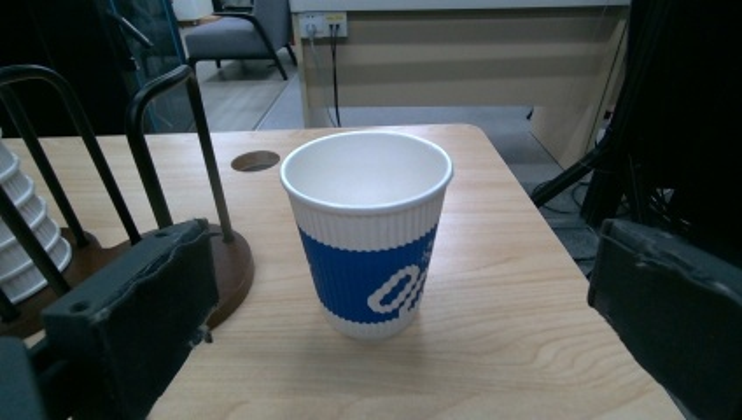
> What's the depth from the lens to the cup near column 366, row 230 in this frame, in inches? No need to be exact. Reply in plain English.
From where the picture was taken, the cup near column 366, row 230 is about 6in away.
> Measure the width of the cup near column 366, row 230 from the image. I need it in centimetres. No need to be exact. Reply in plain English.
The cup near column 366, row 230 measures 7cm across.
